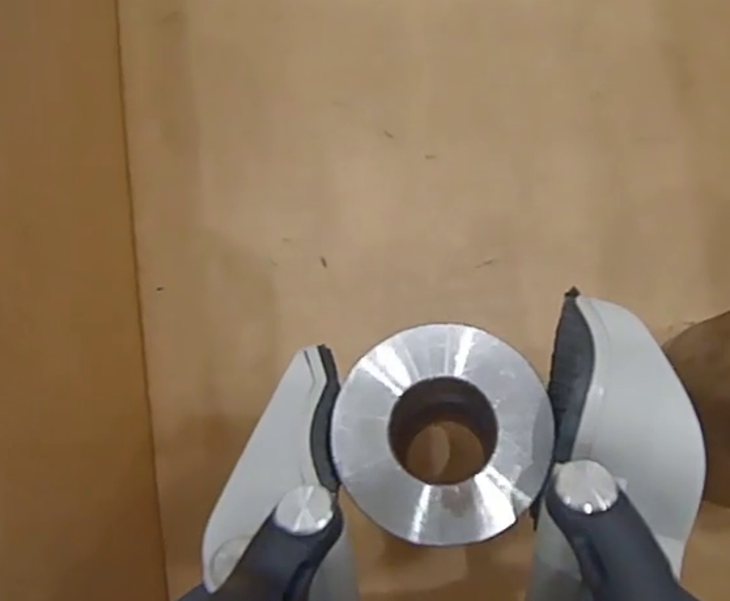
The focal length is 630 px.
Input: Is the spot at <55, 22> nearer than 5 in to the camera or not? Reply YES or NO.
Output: NO
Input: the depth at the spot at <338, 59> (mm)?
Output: 186 mm
